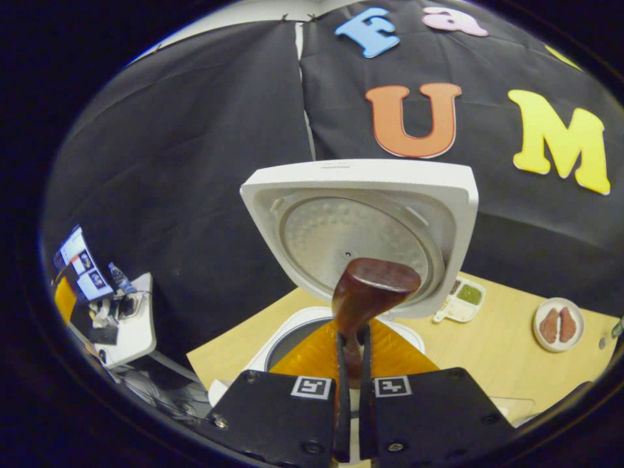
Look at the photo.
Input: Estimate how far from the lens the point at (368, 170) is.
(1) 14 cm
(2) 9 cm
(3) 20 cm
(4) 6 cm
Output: (1) 14 cm
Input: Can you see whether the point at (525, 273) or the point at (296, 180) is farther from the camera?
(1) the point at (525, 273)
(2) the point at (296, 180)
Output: (1) the point at (525, 273)
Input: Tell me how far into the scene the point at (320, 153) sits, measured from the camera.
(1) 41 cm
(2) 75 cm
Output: (2) 75 cm
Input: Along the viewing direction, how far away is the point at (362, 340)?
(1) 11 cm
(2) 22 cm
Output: (1) 11 cm
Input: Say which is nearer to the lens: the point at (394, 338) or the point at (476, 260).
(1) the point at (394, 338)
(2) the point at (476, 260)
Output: (1) the point at (394, 338)
